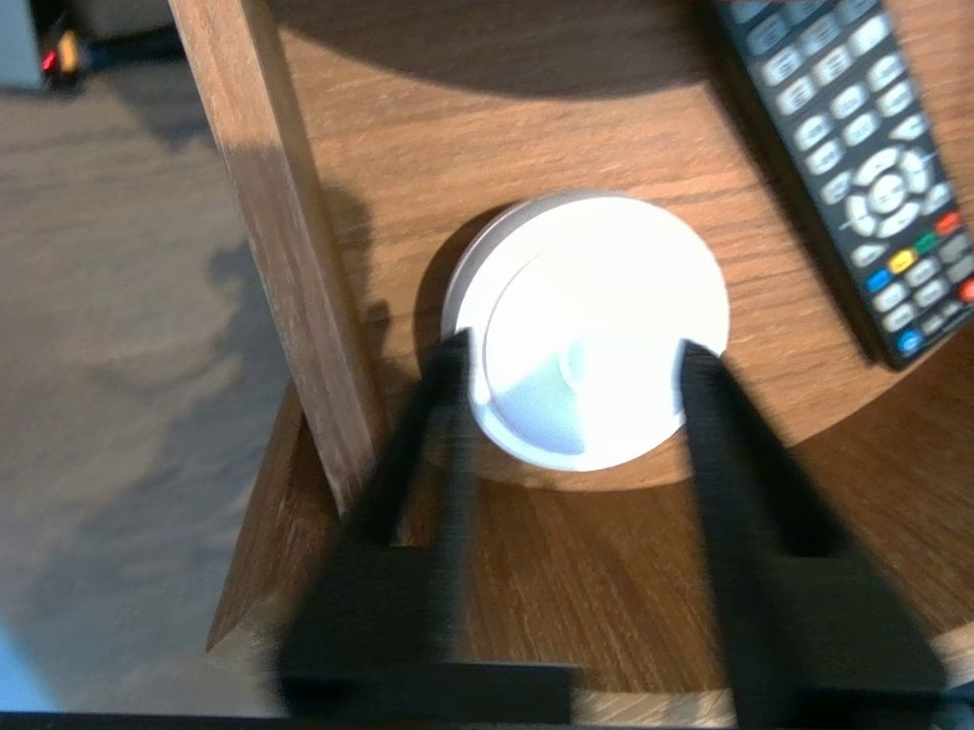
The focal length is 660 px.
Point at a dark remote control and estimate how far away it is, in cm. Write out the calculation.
Pixel: (836, 120)
Edge pixels: (790, 191), (931, 138)
Size in the image = √((931 − 790)² + (191 − 138)²) = 151 px
Real size ≈ 5.0 cm
Distance = focal length × real size ÷ size in the image = 660 × 5.0 ÷ 151 = 21.9 cm
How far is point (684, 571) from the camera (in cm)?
21.2
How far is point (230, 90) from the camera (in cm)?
13.1
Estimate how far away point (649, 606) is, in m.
0.195
